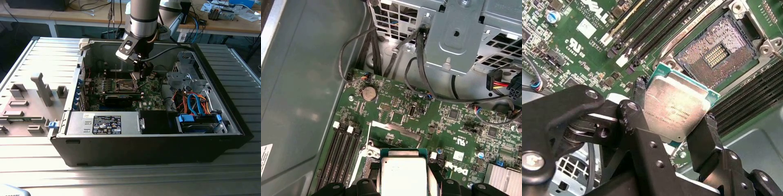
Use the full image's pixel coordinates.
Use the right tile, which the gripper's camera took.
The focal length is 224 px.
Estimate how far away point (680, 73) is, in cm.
13.8
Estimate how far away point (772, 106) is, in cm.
23.3
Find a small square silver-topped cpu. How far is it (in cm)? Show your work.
Pixel: (677, 106)
Opposite edges: (645, 91), (700, 121)
Size in the image = √((700 - 645)² + (121 - 91)²) = 63 px
Real size ≈ 4.0 cm
Distance = focal length × real size / size in the image = 224 × 4.0 / 63 = 14.2 cm
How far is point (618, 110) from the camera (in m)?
0.116
